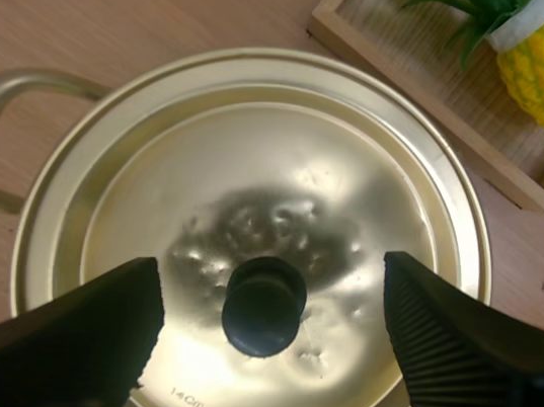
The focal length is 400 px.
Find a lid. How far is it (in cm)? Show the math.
Position in the image: (240, 174)
Endpoints: (17, 237), (487, 237)
Size in the image = 487 - 17 = 470 px
Physical size ≈ 16.3 cm
Depth = focal length * physical size / size in the image = 400 * 16.3 / 470 = 13.9 cm
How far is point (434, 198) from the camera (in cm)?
14.9
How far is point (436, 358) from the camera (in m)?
0.08
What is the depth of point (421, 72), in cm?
20.9
